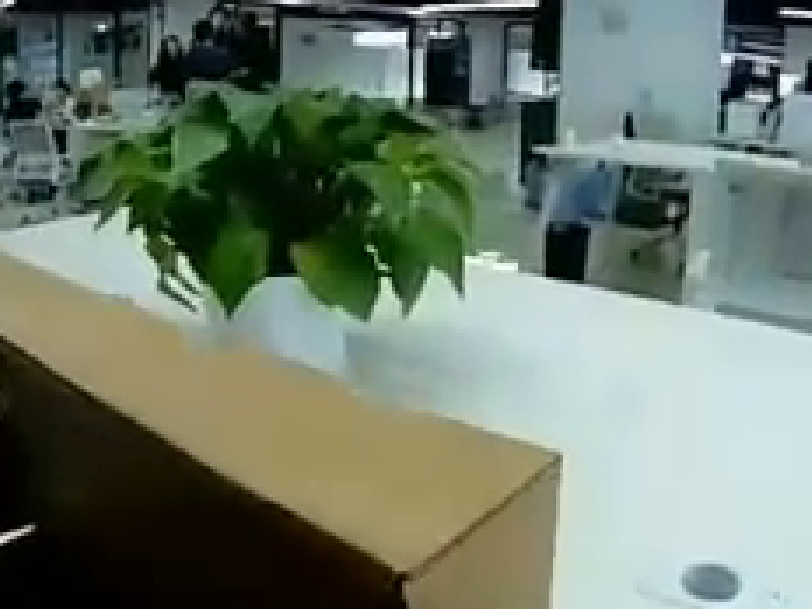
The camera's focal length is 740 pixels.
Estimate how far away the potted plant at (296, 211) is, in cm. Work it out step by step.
Real span ≈ 24.1 cm
Edge pixels: (216, 89), (366, 317)
Span in the image = √((366 − 216)² + (317 − 89)²) = 273 px
Distance from the camera = focal length × real span ÷ span in the image = 740 × 24.1 ÷ 273 = 65.3 cm
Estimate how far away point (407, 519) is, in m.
0.105
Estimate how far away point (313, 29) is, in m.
5.732
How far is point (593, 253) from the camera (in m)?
4.304
